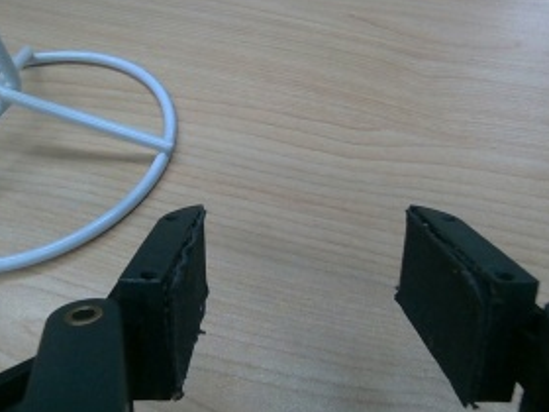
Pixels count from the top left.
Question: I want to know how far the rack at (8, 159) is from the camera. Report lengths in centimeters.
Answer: 18.8 centimeters.

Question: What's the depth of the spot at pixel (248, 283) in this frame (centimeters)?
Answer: 15.1 centimeters.

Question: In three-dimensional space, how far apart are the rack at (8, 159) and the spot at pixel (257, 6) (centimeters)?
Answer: 16.8 centimeters.

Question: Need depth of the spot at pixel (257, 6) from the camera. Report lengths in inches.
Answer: 10.4 inches.

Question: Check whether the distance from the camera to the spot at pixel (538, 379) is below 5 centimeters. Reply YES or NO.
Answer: NO.

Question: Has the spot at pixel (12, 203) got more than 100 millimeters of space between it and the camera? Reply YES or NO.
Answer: YES.

